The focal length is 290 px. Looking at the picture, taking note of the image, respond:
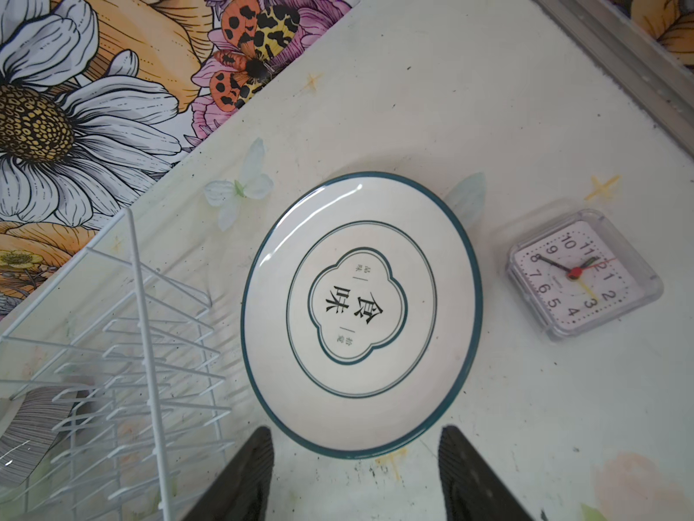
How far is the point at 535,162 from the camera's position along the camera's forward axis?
21.7 cm

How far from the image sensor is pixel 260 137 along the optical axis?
1.219 feet

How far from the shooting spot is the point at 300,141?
338 millimetres

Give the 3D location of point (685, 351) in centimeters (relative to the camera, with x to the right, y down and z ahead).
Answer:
(18.9, 4.7, 15.4)

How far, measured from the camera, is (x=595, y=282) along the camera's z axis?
6.43 inches

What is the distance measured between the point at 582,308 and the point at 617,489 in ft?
0.313

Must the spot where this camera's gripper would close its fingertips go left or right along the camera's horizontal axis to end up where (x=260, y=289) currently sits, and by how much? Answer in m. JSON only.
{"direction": "left", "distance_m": 0.077}

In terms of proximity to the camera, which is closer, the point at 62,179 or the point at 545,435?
the point at 545,435

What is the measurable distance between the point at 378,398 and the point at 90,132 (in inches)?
18.82

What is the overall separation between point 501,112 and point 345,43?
20.5 centimetres

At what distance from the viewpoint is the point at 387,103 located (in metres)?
0.296

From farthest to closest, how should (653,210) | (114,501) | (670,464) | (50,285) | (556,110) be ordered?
(50,285), (114,501), (556,110), (653,210), (670,464)

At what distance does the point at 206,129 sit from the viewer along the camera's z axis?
0.449m

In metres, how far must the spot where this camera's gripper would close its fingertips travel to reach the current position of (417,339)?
0.120

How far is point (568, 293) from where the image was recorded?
0.167m

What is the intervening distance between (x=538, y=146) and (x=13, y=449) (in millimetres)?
591

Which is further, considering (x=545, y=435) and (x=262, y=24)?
(x=262, y=24)

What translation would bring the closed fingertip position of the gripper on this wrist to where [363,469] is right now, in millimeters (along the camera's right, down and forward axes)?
(11, 94, 123)

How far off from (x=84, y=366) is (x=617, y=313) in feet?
1.965

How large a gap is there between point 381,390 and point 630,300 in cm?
15.5

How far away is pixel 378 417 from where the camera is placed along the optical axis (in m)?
0.192

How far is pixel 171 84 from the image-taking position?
386mm

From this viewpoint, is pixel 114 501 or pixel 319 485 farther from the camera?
pixel 114 501

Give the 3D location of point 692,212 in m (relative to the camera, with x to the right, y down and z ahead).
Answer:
(0.205, -0.027, 0.169)

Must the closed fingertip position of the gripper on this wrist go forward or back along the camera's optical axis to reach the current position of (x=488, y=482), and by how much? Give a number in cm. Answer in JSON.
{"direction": "back", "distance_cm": 2.8}

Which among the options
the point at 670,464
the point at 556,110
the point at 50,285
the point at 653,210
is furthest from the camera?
the point at 50,285

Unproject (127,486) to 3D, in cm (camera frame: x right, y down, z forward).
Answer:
(-24.7, 23.8, 32.3)
